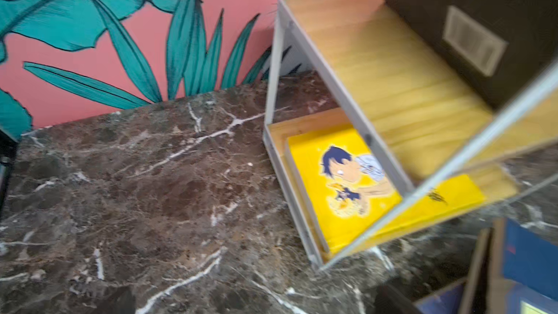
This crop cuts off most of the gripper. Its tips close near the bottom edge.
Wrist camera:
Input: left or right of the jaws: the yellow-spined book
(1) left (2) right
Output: (2)
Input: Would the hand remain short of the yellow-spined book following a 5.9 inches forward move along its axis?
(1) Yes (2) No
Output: (1)
